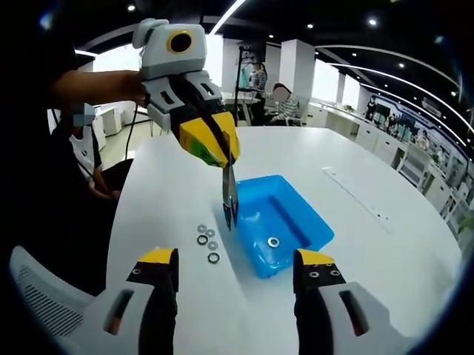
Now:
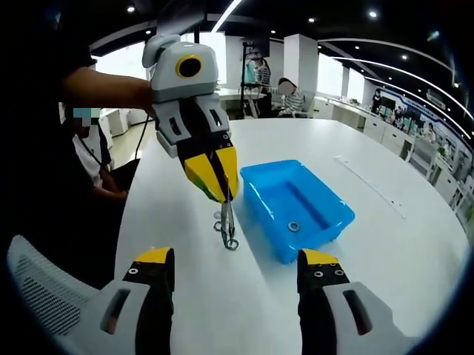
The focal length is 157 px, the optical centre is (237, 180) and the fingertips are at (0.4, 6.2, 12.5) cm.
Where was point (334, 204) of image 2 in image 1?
[314, 222]
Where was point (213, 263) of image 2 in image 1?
[196, 275]
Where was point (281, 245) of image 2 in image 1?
[259, 260]
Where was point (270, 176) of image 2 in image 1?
[255, 191]
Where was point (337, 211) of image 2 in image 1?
[317, 229]
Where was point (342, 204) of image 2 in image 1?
[322, 222]
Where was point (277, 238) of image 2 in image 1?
[256, 254]
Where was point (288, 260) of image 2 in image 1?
[266, 275]
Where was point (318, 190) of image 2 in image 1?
[300, 207]
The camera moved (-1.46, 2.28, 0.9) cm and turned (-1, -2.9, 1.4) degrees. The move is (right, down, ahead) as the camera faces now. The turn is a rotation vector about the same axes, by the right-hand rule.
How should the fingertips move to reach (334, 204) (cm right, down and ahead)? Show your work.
Match in image 1: (314, 222)
Lens distortion: too large to triangulate
Depth ~ 21.0 cm
Right of the camera ~ 15.1 cm
Down from the camera ~ 3.7 cm
From the fingertips = (right, down, depth) - fingertips = (15.1, 3.7, 21.0) - (0.4, 6.2, 12.5) = (14.7, -2.5, 8.5) cm
Between the fingers? no
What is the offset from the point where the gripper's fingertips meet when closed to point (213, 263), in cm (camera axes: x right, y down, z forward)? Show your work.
Match in image 1: (196, 275)
Lens distortion: too large to triangulate
Depth ~ 18.1 cm
Right of the camera ~ -3.1 cm
Down from the camera ~ 10.7 cm
From the fingertips = (right, down, depth) - fingertips = (-3.1, 10.7, 18.1) - (0.4, 6.2, 12.5) = (-3.5, 4.5, 5.6) cm
Between the fingers? no
